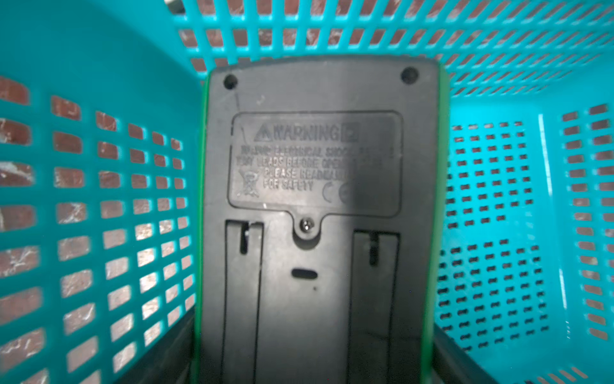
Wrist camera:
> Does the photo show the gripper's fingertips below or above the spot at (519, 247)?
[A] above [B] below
B
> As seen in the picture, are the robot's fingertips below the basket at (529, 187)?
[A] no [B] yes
B
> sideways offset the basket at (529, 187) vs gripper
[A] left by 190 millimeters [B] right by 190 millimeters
B
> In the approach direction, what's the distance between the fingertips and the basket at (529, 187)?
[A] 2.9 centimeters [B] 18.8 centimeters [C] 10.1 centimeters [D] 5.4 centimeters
C
